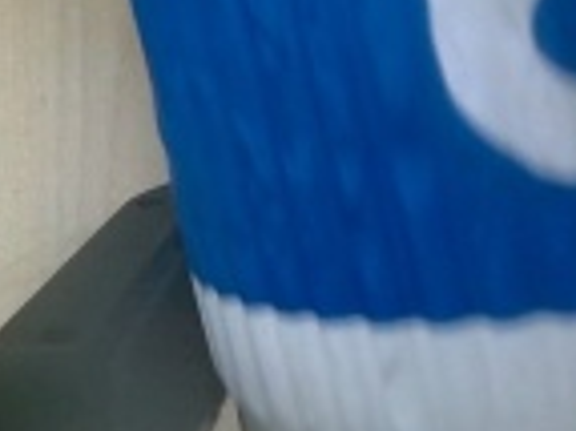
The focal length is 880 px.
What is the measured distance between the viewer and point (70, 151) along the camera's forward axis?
19.8 cm

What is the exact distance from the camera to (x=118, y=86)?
0.653 ft

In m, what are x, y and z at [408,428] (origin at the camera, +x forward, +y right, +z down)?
(0.063, 0.009, 0.015)

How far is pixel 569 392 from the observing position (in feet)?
0.189

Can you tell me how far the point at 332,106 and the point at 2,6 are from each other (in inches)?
6.87

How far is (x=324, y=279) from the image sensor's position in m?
0.062

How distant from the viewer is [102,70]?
0.201m

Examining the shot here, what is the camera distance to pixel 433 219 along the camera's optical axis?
0.057 m

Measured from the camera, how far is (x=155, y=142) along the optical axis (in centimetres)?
19.3

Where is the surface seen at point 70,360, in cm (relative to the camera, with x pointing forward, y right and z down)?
(7.2, -1.6, 1.1)

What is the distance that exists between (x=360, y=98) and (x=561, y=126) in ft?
0.042

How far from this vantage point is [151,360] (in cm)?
7.8

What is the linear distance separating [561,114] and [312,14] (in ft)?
0.055

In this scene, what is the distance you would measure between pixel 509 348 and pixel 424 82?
0.019 m

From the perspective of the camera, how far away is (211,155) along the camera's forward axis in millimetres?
64

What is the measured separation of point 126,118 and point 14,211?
0.030 metres

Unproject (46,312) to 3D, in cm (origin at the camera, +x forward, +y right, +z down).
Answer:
(7.9, -2.0, 0.8)

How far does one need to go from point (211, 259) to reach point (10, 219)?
0.137 metres
